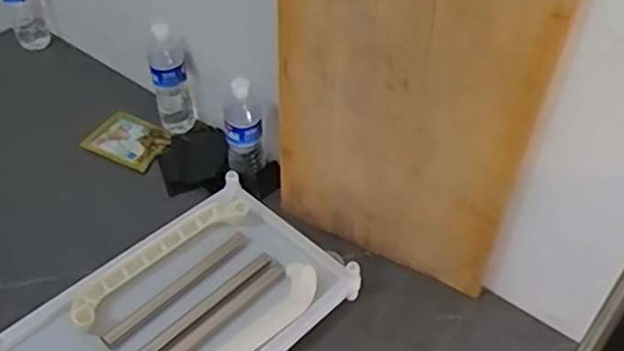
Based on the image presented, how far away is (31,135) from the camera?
140.3 cm

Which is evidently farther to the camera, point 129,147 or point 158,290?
point 129,147

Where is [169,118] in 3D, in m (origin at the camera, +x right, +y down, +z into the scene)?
(-0.261, -0.107, 1.209)

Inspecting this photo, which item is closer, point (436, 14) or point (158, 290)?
point (436, 14)

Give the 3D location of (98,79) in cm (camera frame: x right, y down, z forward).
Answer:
(-41.9, -19.1, 130.3)

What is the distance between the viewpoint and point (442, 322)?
947 mm

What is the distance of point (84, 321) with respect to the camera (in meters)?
0.854

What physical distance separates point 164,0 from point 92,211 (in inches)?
25.96

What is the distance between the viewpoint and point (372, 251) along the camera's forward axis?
1016mm

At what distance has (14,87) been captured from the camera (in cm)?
140.8

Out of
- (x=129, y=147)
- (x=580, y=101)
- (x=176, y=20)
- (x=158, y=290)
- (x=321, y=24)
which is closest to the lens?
(x=580, y=101)

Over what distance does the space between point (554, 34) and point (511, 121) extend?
0.432 ft

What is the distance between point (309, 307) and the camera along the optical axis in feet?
2.964

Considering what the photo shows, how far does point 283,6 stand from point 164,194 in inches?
18.73

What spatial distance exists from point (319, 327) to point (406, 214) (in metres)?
0.211

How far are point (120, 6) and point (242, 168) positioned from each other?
697 mm

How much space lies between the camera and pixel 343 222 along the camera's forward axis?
1012mm

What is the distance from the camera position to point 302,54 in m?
0.855

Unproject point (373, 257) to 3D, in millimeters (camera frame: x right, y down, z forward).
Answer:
(99, 131, 1012)

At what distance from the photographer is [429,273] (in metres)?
1.014

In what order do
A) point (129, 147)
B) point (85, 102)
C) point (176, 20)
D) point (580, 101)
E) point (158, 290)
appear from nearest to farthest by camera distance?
1. point (580, 101)
2. point (158, 290)
3. point (129, 147)
4. point (85, 102)
5. point (176, 20)

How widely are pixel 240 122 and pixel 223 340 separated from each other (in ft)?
1.141

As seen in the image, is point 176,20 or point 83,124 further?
point 176,20
